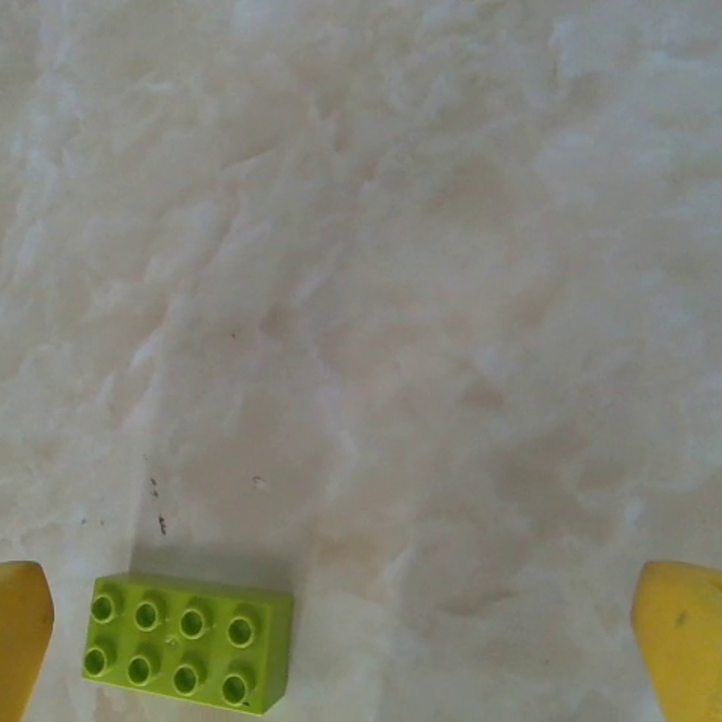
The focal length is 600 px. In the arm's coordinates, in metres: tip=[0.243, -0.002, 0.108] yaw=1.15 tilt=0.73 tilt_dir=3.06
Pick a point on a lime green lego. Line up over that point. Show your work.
Lime green lego: at (207, 644)
Spot straight below the gripper: (433, 548)
Error right in the image ≈ -0.067 m
Error up in the image ≈ -0.028 m
Image right, in the arm's axes = (cos(yaw), sin(yaw)) = (cos(1.15), sin(1.15)) = (0.408, 0.913)
Image up, in the arm's axes = (-sin(yaw), cos(yaw)) = (-0.913, 0.408)
Move = error right × image right + error up × image up = -0.067 × (0.408, 0.913) + (-0.028) × (-0.913, 0.408) = (-0.002, -0.073) m
Target = tip + move = (0.243, -0.002) + (-0.002, -0.073) = (0.241, -0.075) m
Distance to move = √((-0.002)² + (-0.073)²) = 0.073 m
Lined up to begin with (within 0.02 m)? 0.073 ≥ 0.02, so no
